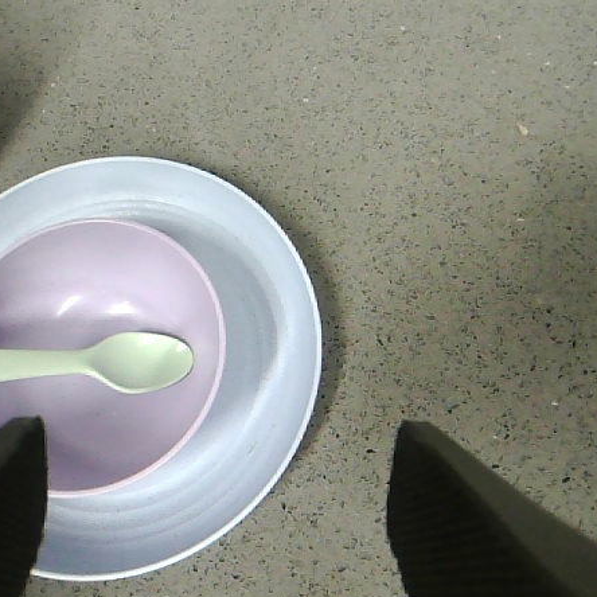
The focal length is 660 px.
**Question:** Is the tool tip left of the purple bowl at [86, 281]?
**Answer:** No.

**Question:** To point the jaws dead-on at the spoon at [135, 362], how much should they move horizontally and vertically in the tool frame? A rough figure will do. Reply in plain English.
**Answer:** The alignment correction needed for the spoon at [135, 362] in the gripper's own frame is 0.04 m to the left and 0.08 m down.

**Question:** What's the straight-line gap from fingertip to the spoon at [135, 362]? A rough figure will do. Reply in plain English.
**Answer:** Looks like 0.22 m.

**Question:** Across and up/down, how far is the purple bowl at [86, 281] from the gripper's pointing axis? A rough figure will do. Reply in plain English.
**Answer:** Go 0.07 m to the left and 0.05 m down.

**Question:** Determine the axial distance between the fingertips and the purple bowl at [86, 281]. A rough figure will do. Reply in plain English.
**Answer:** 0.23 m along the approach axis.

